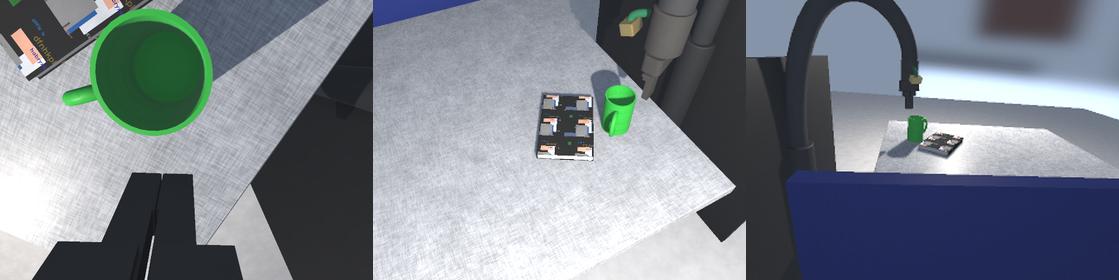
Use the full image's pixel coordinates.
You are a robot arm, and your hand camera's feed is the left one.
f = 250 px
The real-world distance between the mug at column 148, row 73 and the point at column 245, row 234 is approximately 0.976 m.
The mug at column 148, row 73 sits 0.219 m from the camera.
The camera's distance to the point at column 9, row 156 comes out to 0.253 m.
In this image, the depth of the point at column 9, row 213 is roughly 0.276 m.
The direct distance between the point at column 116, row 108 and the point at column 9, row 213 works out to 0.226 m.
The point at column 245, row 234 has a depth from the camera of 1.038 m.
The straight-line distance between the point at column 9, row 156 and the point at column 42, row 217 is 0.077 m.
